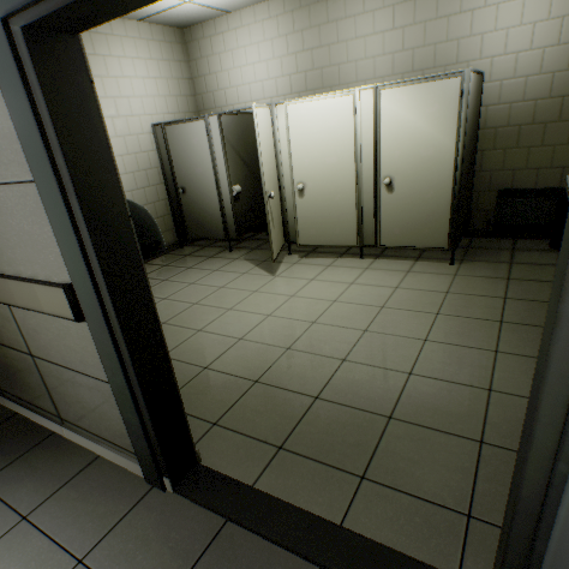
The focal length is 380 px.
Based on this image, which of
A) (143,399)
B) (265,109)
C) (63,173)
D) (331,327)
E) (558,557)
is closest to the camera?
(558,557)

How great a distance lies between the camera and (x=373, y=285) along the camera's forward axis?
4312mm

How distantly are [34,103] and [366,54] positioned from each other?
200 inches

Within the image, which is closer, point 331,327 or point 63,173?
point 63,173

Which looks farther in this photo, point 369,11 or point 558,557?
point 369,11

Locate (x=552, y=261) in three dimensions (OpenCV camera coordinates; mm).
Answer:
(2953, -235, 4401)

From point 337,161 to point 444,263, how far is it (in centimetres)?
177

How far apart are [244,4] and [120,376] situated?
588 centimetres

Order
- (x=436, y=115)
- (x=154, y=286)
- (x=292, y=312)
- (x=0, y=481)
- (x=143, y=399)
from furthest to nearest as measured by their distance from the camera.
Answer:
(x=154, y=286)
(x=436, y=115)
(x=292, y=312)
(x=0, y=481)
(x=143, y=399)

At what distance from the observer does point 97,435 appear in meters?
2.22

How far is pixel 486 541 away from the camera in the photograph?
62.7 inches

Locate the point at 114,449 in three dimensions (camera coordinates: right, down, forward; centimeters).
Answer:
(-101, 99, 217)

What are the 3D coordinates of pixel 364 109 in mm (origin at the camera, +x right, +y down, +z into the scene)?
(875, -1917, 4484)

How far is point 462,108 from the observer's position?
403 centimetres

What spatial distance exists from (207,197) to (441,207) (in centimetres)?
339

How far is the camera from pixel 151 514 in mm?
1852

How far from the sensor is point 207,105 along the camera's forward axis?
22.4 ft

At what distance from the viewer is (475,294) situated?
3.82 m

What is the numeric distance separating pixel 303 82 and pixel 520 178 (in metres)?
3.25

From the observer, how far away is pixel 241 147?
622cm

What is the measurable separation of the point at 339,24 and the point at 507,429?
5355 millimetres

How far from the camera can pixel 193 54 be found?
6608 mm

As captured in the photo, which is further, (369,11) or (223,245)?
(223,245)
